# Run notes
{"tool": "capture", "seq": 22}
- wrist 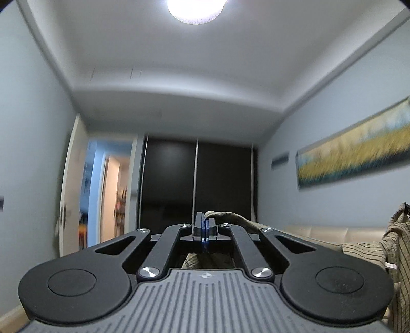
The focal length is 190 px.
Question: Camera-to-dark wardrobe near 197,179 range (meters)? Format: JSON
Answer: {"answer_m": 2.68}

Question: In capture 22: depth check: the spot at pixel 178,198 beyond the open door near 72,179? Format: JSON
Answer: {"answer": true}

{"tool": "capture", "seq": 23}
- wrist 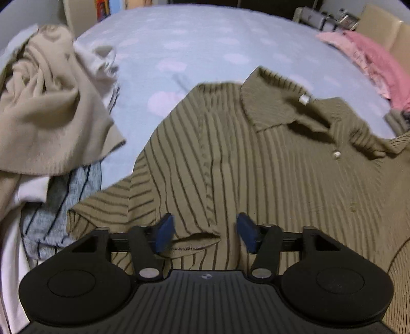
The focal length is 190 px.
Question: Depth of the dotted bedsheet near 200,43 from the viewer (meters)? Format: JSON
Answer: {"answer_m": 0.47}

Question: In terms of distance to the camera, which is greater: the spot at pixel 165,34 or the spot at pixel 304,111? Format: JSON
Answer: {"answer": "spot at pixel 165,34"}

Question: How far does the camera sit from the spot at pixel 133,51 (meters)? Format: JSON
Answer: {"answer_m": 0.43}

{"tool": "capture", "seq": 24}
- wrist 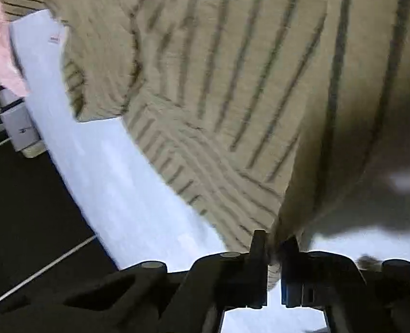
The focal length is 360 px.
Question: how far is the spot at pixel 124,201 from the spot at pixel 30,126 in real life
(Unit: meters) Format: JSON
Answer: {"answer_m": 1.57}

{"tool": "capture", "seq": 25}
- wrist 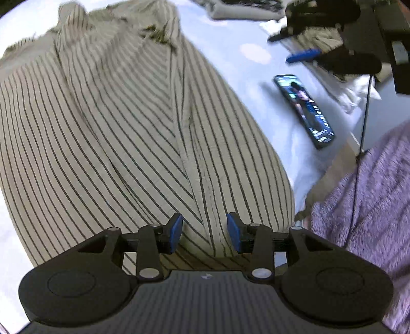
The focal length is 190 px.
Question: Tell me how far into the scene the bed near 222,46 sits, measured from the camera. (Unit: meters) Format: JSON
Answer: {"answer_m": 0.30}

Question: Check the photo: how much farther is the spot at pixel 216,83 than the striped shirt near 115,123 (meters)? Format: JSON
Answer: {"answer_m": 0.05}

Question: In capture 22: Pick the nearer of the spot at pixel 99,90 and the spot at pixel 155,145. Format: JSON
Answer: {"answer": "spot at pixel 99,90"}

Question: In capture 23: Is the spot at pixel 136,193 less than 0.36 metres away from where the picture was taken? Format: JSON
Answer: {"answer": true}

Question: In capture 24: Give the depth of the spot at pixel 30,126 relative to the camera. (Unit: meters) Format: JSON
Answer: {"answer_m": 1.80}

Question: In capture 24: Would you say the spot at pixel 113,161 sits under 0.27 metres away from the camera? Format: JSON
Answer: {"answer": false}

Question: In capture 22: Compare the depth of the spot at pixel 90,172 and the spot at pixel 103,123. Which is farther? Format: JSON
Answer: {"answer": "spot at pixel 90,172"}

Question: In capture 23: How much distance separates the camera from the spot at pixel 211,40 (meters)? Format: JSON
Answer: {"answer_m": 0.50}

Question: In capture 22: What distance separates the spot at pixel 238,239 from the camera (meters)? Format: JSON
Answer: {"answer_m": 0.09}

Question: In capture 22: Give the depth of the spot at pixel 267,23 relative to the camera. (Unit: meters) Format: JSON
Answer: {"answer_m": 1.26}

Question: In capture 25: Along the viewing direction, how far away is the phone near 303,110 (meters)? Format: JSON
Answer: {"answer_m": 0.28}

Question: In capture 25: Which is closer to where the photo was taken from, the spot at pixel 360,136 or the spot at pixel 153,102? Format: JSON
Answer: {"answer": "spot at pixel 153,102"}

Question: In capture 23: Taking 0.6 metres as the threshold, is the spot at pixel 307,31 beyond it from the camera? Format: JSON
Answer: {"answer": true}

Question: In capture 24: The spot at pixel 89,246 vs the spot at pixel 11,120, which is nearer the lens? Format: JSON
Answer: {"answer": "spot at pixel 11,120"}

